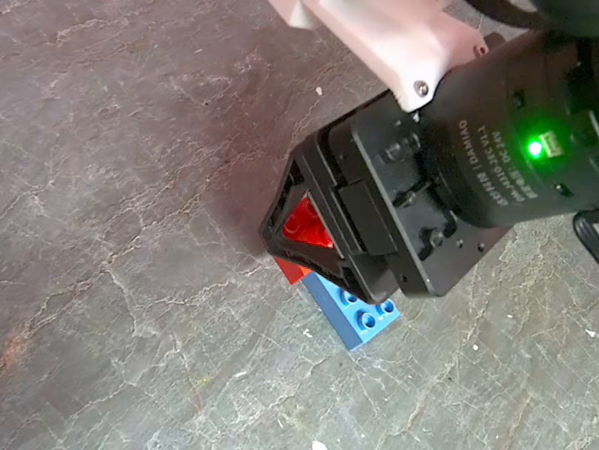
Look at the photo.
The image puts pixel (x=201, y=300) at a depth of 288 mm.
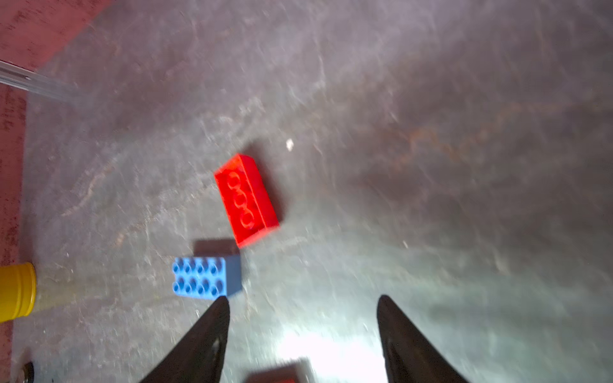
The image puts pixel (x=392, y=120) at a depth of 147 mm.
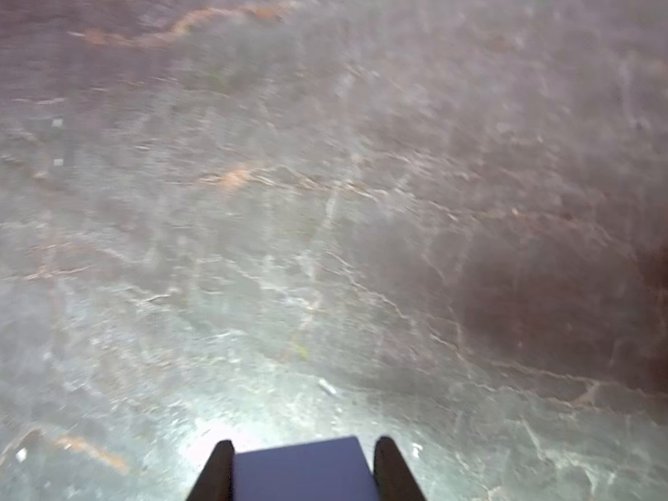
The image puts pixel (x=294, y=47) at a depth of 220 mm.
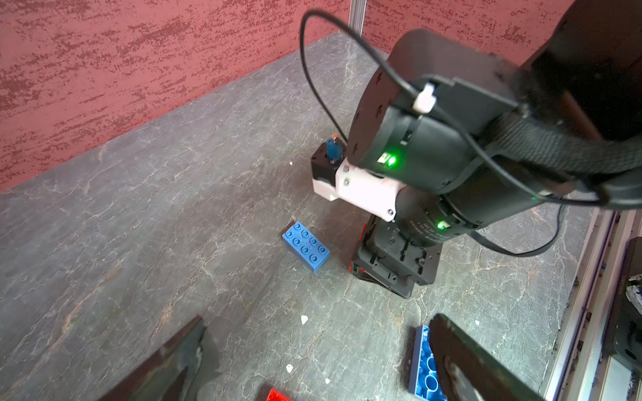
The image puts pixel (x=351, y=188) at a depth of 209 mm.
